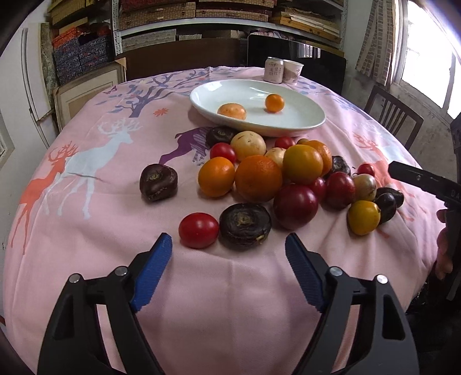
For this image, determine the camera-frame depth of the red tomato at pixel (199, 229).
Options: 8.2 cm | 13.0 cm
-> 13.0 cm
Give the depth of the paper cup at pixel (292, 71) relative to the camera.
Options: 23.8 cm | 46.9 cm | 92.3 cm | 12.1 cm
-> 46.9 cm
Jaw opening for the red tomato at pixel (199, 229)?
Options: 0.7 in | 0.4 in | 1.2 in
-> 1.2 in
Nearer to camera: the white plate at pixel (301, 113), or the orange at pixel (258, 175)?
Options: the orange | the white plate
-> the orange
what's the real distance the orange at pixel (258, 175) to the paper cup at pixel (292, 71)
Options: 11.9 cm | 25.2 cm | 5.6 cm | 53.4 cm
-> 53.4 cm
